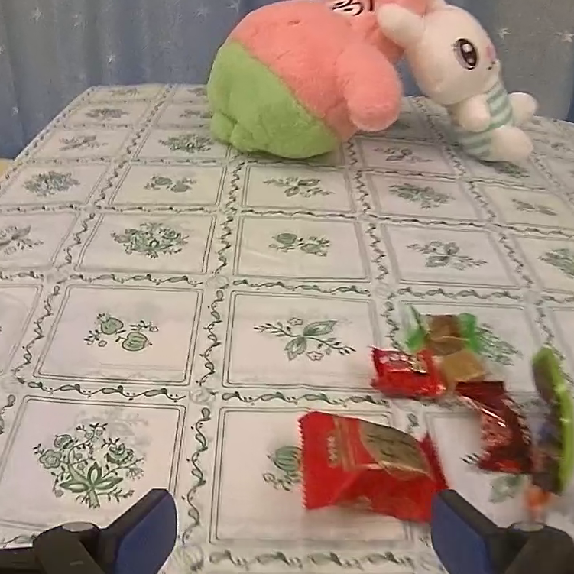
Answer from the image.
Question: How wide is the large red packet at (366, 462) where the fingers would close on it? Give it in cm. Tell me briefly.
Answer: 3.4 centimeters or so.

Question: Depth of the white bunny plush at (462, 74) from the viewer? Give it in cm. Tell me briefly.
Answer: Approximately 43.0 centimeters.

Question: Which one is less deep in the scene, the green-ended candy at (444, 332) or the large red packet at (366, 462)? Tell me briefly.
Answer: The large red packet, I think.

